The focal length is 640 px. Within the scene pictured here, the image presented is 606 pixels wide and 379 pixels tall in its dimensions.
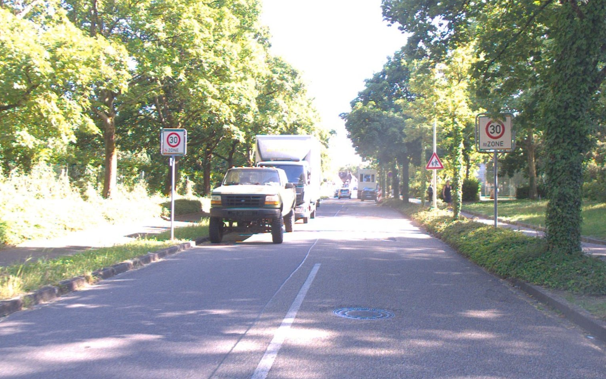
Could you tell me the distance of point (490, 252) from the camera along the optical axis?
44.6 feet

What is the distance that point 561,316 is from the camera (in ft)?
27.4

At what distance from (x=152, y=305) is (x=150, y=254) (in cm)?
520

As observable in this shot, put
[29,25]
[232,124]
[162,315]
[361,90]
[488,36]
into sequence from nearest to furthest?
1. [162,315]
2. [488,36]
3. [29,25]
4. [232,124]
5. [361,90]

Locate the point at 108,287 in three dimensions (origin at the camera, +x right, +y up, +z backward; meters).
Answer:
(-3.02, -1.45, -10.02)

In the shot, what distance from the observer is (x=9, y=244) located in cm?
1520

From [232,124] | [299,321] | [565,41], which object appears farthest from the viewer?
[232,124]

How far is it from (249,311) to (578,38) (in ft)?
23.4

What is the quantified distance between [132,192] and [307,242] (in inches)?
499

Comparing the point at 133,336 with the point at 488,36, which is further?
the point at 488,36

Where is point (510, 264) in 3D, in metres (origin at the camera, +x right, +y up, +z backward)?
(3.78, -1.30, -11.73)

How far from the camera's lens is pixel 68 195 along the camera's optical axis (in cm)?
2177

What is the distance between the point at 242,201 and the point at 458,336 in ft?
36.4

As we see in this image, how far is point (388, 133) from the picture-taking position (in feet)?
143

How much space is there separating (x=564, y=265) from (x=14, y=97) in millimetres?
13535

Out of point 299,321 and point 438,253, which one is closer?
point 299,321

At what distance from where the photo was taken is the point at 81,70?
1509 cm

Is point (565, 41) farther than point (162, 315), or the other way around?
point (565, 41)

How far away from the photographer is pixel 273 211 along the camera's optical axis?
17.5 metres

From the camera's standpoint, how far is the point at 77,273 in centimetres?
1062

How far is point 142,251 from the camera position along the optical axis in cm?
1416

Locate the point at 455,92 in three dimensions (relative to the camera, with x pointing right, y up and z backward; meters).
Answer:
(5.34, 3.24, -22.56)

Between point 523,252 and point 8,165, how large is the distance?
49.5 ft
